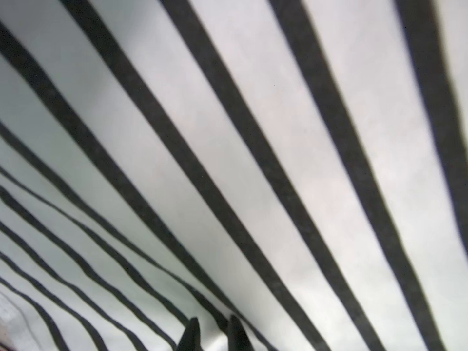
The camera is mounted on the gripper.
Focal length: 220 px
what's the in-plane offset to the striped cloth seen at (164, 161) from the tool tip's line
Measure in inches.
0.6 inches left; 2.7 inches up
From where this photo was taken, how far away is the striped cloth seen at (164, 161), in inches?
About 2.6 inches
